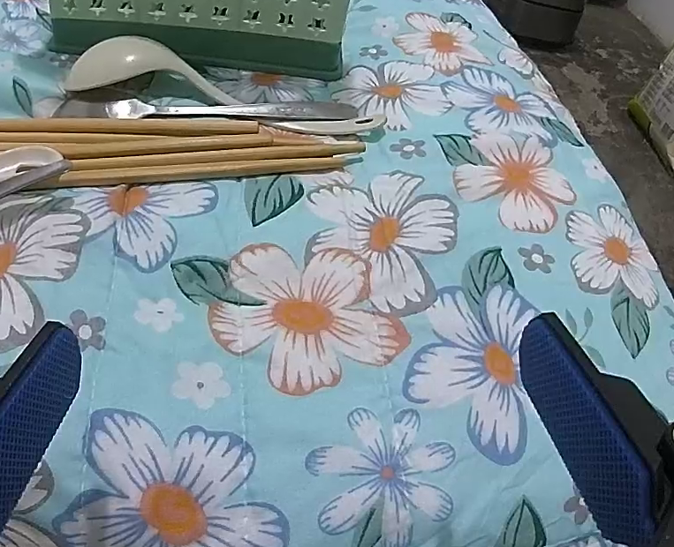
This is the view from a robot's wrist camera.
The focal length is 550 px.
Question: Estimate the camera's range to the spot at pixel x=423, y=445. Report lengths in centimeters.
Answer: 17.8 centimeters

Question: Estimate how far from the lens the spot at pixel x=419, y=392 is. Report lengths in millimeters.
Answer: 190 millimeters

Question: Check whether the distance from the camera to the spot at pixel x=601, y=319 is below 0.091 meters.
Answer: no

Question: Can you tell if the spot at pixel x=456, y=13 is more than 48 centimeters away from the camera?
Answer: no

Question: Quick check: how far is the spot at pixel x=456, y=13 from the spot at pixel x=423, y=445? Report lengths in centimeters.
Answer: 32.2 centimeters

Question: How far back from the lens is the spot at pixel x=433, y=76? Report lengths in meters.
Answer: 0.310 meters

